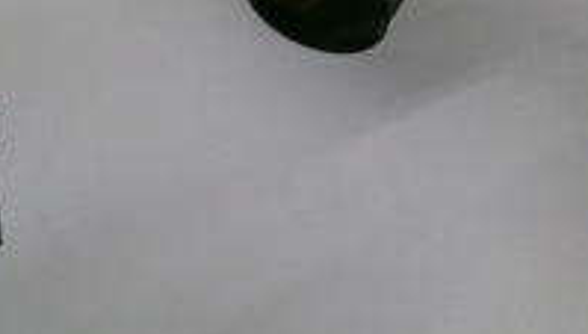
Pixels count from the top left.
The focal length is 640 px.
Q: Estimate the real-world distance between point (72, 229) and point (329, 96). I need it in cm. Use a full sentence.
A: The vector from point (72, 229) to point (329, 96) has a length of 13.7 cm.
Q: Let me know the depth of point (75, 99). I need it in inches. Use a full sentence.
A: Point (75, 99) appears at a camera distance of 9.9 in.
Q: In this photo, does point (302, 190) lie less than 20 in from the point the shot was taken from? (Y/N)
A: Y
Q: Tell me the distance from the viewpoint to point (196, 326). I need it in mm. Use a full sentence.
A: In camera coordinates, point (196, 326) has a depth of 215 mm.
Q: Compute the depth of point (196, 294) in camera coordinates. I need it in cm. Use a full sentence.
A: The distance between the lens and point (196, 294) is 22.2 cm.
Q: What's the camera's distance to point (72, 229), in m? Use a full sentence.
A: In camera coordinates, point (72, 229) has a depth of 0.219 m.
